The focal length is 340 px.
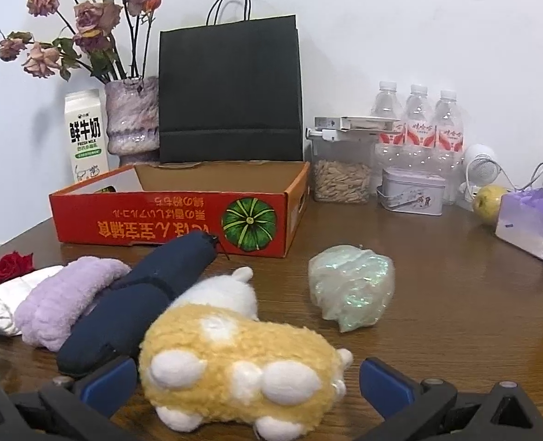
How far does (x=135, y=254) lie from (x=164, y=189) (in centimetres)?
25.7

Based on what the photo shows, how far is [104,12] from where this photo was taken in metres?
0.45

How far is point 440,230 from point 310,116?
0.34 metres

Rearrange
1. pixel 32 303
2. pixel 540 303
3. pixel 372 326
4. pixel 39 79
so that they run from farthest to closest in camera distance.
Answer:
pixel 39 79 > pixel 540 303 > pixel 372 326 > pixel 32 303

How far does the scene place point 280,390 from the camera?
0.423ft

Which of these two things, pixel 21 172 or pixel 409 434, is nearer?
pixel 409 434

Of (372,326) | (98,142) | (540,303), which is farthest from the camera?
(98,142)

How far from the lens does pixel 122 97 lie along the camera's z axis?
562 mm

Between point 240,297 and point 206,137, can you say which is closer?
point 240,297

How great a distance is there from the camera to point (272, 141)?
0.56m

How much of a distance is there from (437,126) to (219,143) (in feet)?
1.33

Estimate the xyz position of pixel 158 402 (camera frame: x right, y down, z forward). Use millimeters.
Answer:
(-54, 86, 140)

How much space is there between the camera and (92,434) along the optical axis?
5.2 centimetres

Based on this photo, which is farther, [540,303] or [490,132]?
[490,132]

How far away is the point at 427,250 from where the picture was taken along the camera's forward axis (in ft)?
1.28

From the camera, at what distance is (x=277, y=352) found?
0.14 metres

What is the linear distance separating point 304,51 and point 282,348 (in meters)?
0.62

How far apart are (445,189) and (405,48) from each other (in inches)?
11.44

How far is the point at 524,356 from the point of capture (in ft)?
0.64

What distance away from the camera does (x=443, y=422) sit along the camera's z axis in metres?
0.07

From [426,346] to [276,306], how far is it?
0.406 ft

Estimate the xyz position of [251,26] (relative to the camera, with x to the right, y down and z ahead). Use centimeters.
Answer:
(-2.8, -33.3, 51.6)

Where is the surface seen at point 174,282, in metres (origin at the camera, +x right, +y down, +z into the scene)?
(-0.060, 0.038, 0.204)
